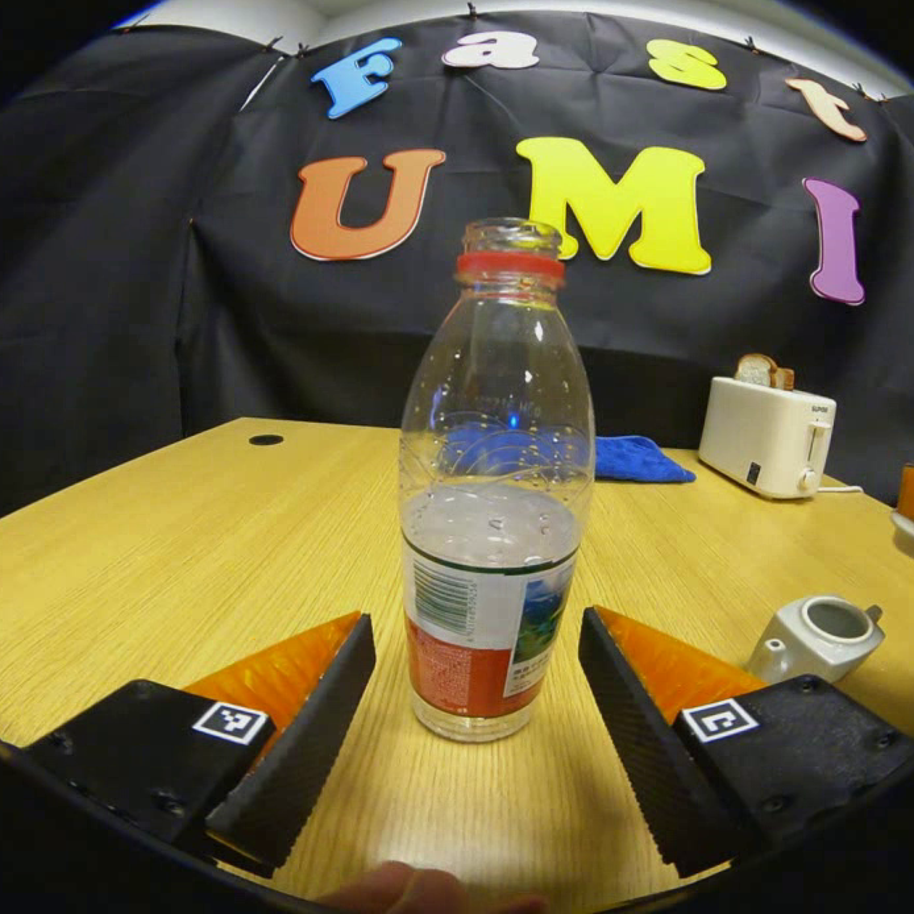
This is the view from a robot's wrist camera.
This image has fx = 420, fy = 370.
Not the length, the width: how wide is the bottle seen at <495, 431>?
5 centimeters.
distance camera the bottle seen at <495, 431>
10 centimeters.
